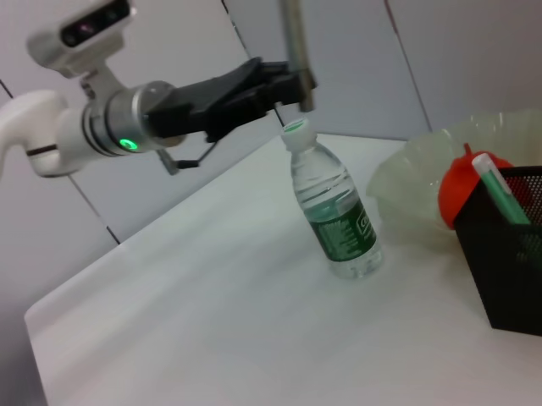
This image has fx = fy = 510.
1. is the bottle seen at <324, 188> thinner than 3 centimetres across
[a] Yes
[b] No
b
